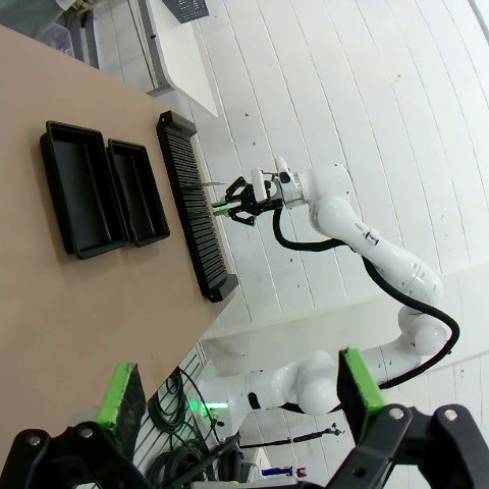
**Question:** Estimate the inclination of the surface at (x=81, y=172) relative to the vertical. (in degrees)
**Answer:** 88°

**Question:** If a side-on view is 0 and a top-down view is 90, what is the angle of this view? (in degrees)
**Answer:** 13°

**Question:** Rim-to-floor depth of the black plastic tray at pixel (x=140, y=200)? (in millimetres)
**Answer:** 25 millimeters

